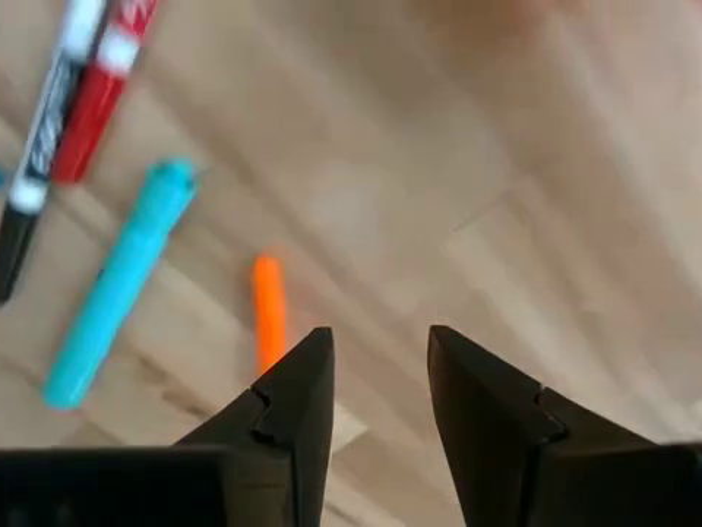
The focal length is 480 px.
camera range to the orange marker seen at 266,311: 206 mm
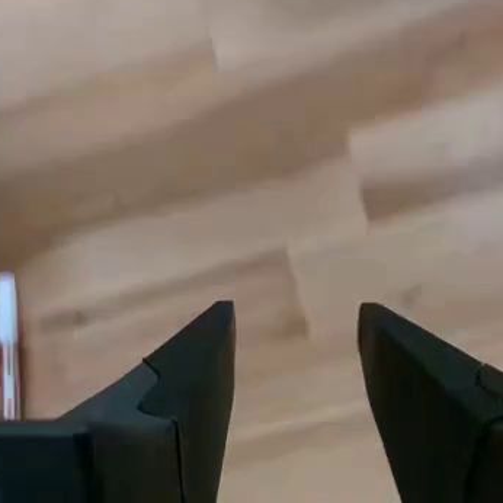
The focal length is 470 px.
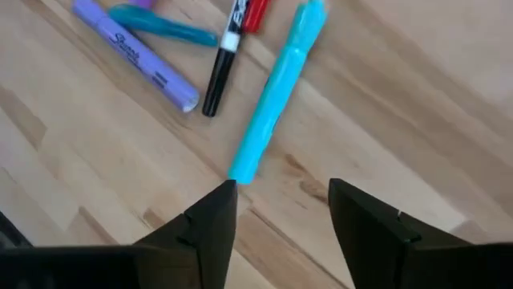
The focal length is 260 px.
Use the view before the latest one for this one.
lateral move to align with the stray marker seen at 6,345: 139 mm left
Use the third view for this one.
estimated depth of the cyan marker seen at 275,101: 163 mm
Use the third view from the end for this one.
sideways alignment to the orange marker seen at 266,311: 42 mm left
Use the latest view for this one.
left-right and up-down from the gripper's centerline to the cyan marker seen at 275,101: 2 mm left; 24 mm up
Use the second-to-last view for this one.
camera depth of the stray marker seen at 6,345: 235 mm
